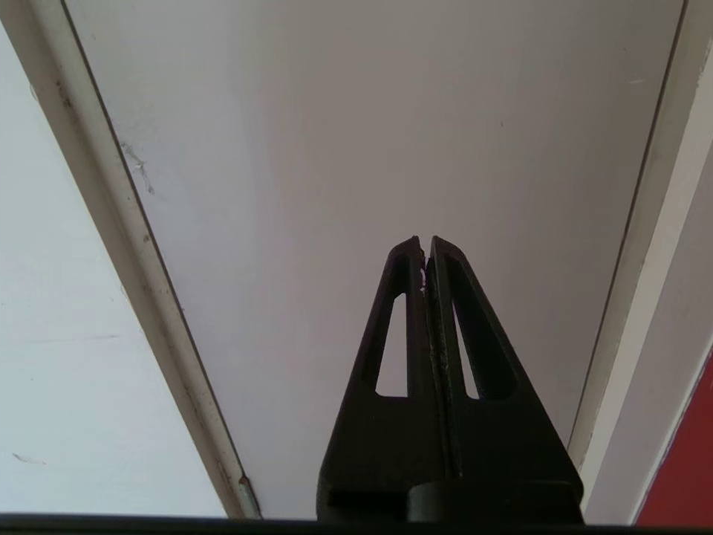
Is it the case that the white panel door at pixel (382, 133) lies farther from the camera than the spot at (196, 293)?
No.

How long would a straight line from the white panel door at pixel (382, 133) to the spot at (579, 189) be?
224 mm.

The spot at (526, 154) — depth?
492 mm.

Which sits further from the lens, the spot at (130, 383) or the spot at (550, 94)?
The spot at (130, 383).

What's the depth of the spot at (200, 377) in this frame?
675 mm.

